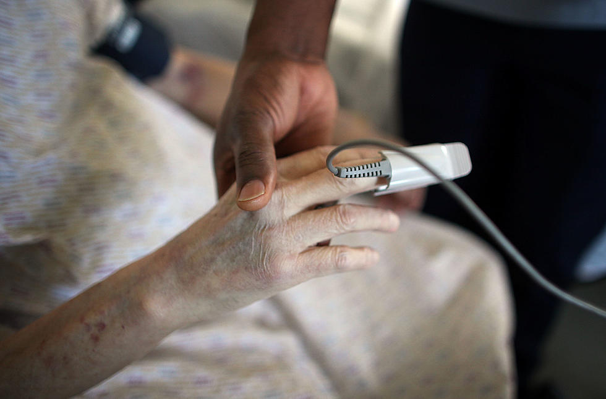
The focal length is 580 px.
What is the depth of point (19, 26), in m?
0.505
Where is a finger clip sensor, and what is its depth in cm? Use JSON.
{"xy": [413, 168], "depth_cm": 36.2}
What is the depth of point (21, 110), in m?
0.499
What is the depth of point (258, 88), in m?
0.420
